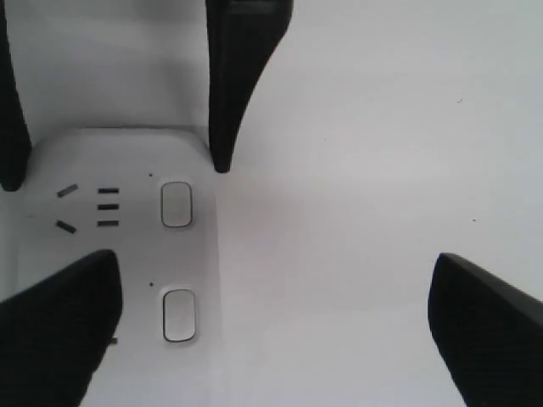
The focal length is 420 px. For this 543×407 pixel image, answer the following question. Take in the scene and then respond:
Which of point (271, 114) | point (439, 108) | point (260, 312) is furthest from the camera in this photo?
point (439, 108)

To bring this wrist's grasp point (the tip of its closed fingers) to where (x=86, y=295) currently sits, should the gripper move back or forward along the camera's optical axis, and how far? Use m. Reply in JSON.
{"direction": "back", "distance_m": 0.019}

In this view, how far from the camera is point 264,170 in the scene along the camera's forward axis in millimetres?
206

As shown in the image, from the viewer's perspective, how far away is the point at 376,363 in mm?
196

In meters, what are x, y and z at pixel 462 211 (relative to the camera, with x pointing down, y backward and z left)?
(0.014, -0.223, -0.102)

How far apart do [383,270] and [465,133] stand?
9.3 centimetres

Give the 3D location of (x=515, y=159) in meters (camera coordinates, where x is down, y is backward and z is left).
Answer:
(-0.015, -0.238, -0.138)

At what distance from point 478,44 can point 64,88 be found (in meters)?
0.230

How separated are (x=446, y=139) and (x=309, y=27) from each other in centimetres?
9.8

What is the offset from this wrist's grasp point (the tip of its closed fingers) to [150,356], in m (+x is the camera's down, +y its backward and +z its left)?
(0.028, -0.032, 0.045)

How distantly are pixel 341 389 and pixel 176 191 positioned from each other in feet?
0.379

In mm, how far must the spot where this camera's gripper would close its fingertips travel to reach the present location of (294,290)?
78

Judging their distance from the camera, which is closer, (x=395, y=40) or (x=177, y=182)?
(x=177, y=182)

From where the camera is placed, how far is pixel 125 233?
0.160 metres

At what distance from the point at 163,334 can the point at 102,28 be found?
0.148 metres

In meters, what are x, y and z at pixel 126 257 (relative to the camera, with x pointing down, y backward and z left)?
(0.027, -0.158, 0.054)

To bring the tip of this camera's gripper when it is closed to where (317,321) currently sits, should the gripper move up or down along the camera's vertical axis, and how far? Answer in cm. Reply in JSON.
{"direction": "down", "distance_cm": 2.9}

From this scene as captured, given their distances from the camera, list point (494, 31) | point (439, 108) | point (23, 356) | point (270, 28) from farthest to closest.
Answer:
point (494, 31) → point (439, 108) → point (270, 28) → point (23, 356)

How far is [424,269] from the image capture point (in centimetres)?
21.1

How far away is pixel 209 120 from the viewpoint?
17.5 centimetres

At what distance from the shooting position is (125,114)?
7.82 inches

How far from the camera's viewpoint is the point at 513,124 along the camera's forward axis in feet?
0.797

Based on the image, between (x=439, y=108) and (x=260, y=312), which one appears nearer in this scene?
(x=260, y=312)

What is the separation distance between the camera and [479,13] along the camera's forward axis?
25.8 centimetres

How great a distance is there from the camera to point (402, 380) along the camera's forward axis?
0.196 m

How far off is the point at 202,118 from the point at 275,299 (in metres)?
0.094
